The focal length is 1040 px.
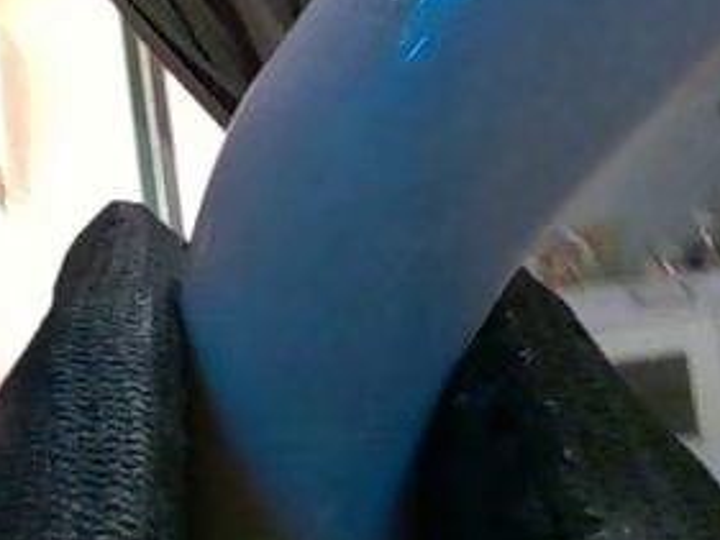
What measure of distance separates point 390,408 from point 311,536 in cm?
1.1

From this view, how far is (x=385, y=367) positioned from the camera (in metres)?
0.071

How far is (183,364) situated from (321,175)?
0.016 metres

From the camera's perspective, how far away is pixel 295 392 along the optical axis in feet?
0.236

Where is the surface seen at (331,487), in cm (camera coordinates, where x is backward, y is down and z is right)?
(-7.5, 1.5, -0.2)

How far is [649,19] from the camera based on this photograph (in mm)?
67

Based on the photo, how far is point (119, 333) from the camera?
6.8 cm

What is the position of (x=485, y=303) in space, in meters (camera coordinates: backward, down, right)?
(-0.072, 0.002, 0.008)

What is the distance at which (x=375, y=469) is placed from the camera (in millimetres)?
75

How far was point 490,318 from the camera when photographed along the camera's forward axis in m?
0.074

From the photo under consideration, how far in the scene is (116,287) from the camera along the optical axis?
0.239ft

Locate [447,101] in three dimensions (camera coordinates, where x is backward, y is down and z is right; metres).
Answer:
(-0.066, -0.011, 0.005)

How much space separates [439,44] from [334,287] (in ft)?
0.056

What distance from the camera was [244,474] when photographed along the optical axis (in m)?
0.075

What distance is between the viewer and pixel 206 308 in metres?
0.073
